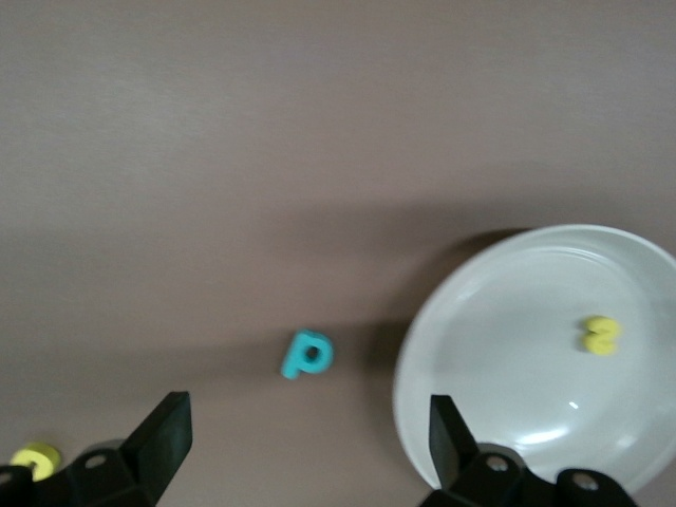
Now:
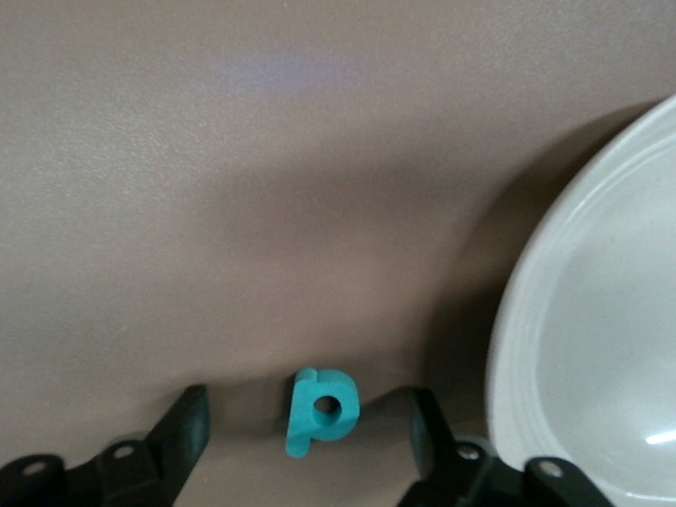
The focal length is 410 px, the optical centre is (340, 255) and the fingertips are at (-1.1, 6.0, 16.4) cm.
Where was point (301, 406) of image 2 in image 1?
[296, 349]
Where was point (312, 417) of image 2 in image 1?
[301, 357]
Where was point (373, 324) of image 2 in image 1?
[349, 311]
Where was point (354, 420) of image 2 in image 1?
[328, 364]
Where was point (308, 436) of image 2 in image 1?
[298, 368]
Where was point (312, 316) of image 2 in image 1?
[315, 299]
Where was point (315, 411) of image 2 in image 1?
[303, 353]
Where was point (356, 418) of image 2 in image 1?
[330, 364]
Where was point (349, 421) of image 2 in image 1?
[325, 364]
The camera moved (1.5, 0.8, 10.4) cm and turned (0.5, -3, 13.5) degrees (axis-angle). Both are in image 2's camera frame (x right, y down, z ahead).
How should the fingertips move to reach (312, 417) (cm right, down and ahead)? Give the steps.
Same point in image 1: (301, 357)
Lens distortion: small
Without the rotation = (301, 357) rotated by (-0.5, 3, -13.5) degrees = (348, 364)
Parallax in y = 364 - 417 = -53 px
Pixels from centre = 364 - 255 = 109 px
Depth = (focal length × move down - pixels from centre × move ahead) / parallax = (410 × 0.8 - 109 × 10.4) / (-53) = (328 - 1133.6) / (-53) = -805.6 / (-53) = 15.2 cm
Right of the camera = (x - centre x) × depth / focal length = (312 - 340) × 15.2 / 410 = -1.0 cm
Down from the camera = (y - centre y) × depth / focal length = (417 - 255) × 15.2 / 410 = 6.0 cm
From the fingertips = (right, down, depth) - fingertips = (-1.0, 6.0, 15.2) - (-1.1, 6.0, 16.4) = (0.1, 0.0, -1.2) cm
Would closing now pinch that exact spot? yes
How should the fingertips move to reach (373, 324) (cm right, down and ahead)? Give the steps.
Same point in image 1: (349, 311)
Lens distortion: small, but there's too little parallax to triangulate reliably
Depth by eye ≈ 14.6 cm
Right of the camera = (x - centre x) × depth / focal length = (373 - 340) × 14.6 / 410 = 1.2 cm
Down from the camera = (y - centre y) × depth / focal length = (324 - 255) × 14.6 / 410 = 2.5 cm
From the fingertips = (right, down, depth) - fingertips = (1.2, 2.5, 14.6) - (-1.1, 6.0, 16.4) = (2.3, -3.5, -1.8) cm
Would closing now pinch that exact spot? no
